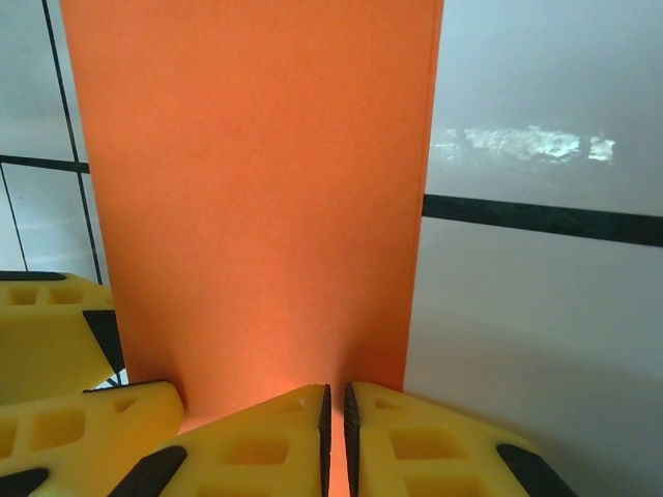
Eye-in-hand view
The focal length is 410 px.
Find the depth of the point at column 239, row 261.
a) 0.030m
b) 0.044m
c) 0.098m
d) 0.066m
c)
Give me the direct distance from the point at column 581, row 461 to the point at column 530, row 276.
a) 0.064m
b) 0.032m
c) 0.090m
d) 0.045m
b)
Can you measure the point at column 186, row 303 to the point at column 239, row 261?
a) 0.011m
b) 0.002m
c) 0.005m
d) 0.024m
d)
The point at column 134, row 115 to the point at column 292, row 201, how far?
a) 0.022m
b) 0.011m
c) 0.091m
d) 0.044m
d)
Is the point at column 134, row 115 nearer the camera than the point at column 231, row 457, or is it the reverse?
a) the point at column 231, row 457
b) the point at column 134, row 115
a)
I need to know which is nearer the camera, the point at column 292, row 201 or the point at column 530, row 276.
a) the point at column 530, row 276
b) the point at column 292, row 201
a)
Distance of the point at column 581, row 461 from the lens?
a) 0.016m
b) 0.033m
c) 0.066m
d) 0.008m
c)
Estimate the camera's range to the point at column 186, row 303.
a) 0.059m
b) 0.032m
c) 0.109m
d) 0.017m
c)
